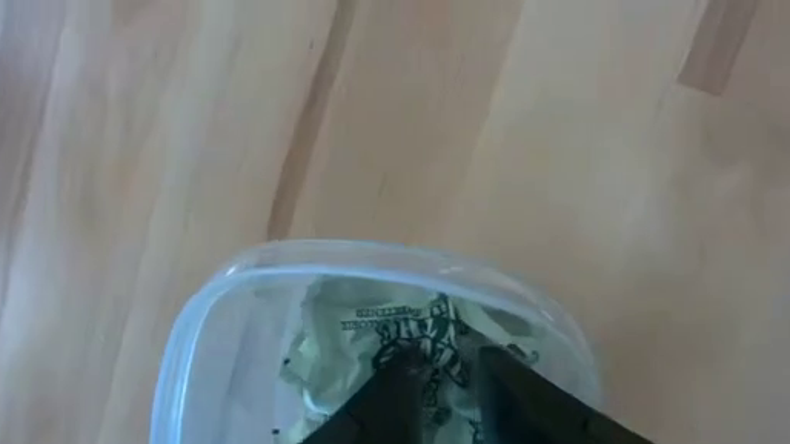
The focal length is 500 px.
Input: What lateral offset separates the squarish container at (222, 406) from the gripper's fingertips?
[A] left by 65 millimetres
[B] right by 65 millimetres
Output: A
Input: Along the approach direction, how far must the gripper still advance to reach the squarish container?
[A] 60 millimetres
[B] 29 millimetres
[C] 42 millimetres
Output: B
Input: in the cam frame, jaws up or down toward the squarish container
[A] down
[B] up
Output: A
